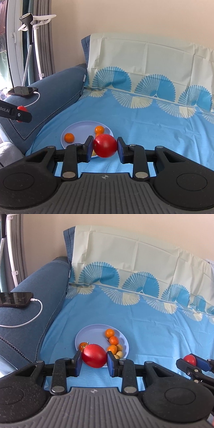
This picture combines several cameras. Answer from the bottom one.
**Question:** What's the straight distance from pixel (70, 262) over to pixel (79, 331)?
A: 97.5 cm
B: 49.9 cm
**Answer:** B

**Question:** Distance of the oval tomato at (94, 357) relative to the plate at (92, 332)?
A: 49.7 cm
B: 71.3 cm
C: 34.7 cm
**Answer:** C

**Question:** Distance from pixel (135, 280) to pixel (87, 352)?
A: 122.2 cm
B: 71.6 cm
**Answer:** B

